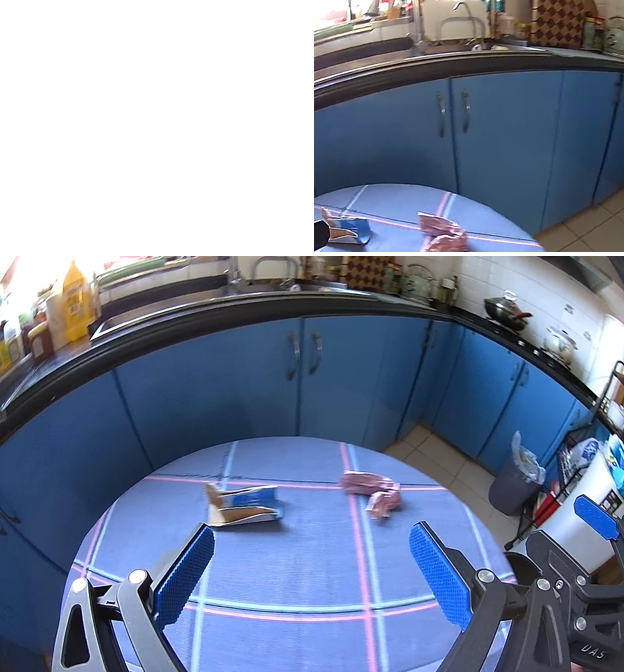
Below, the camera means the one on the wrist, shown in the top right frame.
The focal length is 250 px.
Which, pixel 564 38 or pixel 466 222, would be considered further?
pixel 564 38

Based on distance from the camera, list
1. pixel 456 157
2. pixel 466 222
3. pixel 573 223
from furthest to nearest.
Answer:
pixel 573 223 > pixel 456 157 > pixel 466 222

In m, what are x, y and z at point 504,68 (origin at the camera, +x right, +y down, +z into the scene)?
(0.089, -0.152, 0.640)

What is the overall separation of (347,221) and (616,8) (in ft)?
6.04

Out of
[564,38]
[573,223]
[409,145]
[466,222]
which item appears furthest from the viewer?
[564,38]

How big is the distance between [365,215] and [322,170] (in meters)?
0.23

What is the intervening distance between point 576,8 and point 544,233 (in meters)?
1.15

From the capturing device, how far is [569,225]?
105.9cm

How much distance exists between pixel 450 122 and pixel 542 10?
800mm

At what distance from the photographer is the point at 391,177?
0.59 meters

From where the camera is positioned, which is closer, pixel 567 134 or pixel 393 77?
pixel 393 77

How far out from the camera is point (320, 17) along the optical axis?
2.534ft

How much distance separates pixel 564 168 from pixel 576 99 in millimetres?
279

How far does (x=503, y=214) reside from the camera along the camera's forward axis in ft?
2.73

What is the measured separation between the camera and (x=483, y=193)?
2.477ft

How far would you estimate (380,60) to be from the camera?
0.94 metres

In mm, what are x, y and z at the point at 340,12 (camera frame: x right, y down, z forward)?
(-503, -476, 819)

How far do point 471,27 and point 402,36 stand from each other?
28.7 centimetres

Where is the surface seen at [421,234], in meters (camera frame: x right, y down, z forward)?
(-0.069, 0.145, 0.314)

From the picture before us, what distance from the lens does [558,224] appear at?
3.510 feet

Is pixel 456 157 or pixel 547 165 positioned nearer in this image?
pixel 456 157

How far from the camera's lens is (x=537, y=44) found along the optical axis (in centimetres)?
113.1

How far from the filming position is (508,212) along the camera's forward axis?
2.761ft
